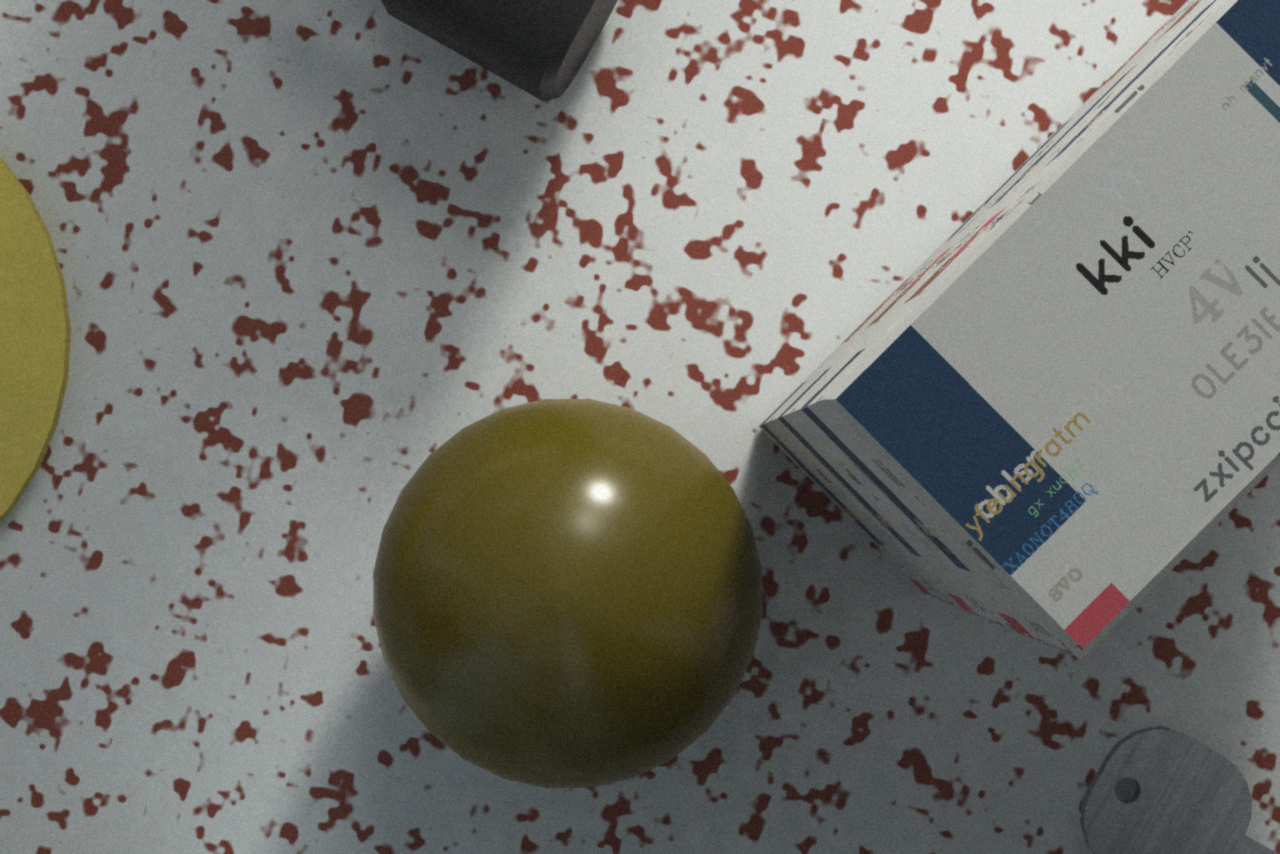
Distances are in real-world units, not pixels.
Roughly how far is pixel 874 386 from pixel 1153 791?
0.577 feet

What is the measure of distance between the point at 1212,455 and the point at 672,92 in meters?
0.178

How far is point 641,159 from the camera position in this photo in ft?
1.472

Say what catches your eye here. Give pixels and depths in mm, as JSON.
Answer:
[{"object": "ball", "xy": [567, 593], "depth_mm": 391}]

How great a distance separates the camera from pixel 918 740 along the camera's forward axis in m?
0.447

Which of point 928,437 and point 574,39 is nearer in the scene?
point 928,437

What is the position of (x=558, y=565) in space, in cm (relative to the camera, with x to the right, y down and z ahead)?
(-1.1, 1.9, 39.2)

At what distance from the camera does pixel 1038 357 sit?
0.287 metres

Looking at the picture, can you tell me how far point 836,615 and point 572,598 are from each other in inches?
2.72

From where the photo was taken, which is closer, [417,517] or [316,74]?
[417,517]

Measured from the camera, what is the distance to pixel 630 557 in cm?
39.3

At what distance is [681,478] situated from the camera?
0.403m

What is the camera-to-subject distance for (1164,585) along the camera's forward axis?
0.447 m

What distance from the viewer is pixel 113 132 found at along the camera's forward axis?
1.472 feet

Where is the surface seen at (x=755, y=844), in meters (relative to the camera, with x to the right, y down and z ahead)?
(0.018, 0.064, 0.447)

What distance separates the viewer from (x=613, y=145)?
449 millimetres

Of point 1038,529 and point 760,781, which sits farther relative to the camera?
point 760,781

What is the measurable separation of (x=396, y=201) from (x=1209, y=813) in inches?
6.16
